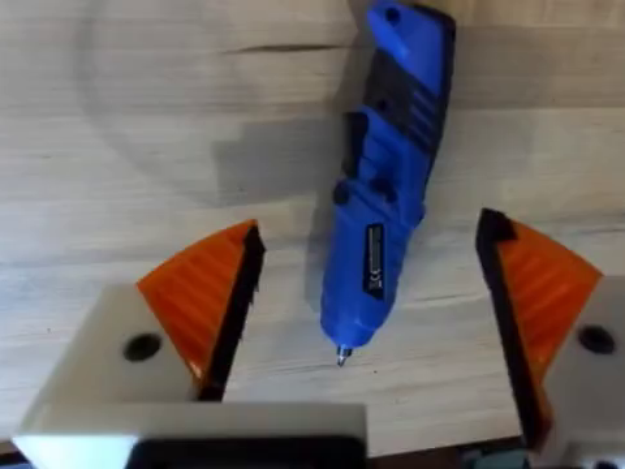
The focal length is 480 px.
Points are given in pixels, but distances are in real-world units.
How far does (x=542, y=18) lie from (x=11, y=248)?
0.329 metres

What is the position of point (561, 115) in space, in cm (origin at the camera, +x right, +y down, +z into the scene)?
(15.6, -7.5, 28.5)

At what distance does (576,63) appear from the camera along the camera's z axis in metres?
0.271

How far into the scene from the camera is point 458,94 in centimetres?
27.3

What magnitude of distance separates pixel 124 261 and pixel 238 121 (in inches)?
4.37

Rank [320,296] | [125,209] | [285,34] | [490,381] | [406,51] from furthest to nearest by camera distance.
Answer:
[490,381]
[320,296]
[125,209]
[285,34]
[406,51]

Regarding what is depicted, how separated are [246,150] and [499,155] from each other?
0.157 metres

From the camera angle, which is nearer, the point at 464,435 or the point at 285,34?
the point at 285,34

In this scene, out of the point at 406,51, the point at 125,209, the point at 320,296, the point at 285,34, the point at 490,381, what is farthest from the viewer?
the point at 490,381

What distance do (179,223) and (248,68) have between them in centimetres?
9.9

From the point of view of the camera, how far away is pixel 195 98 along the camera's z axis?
10.27 inches

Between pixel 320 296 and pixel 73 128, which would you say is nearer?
pixel 73 128

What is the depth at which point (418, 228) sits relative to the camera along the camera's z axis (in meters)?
0.310

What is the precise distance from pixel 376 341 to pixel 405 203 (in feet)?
0.435

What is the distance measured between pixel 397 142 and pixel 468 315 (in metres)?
0.168

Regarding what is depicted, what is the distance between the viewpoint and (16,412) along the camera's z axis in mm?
341

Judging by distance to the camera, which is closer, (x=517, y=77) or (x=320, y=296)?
(x=517, y=77)

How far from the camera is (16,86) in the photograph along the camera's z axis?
0.250 metres

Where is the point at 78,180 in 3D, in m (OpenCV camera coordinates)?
(-0.127, -0.030, 0.274)

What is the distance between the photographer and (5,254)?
289 mm

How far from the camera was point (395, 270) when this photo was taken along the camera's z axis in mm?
277

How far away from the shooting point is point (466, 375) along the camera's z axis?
1.229 ft

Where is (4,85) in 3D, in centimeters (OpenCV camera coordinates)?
(-15.1, -7.4, 25.0)
